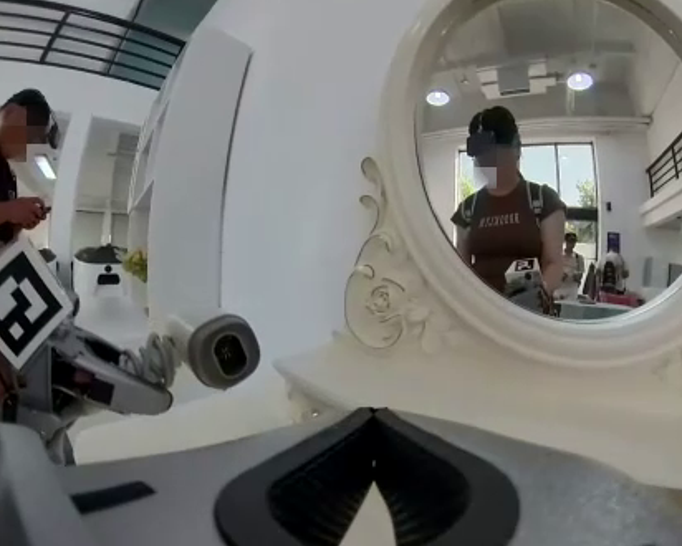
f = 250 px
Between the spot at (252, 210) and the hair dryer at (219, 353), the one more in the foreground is the hair dryer at (219, 353).
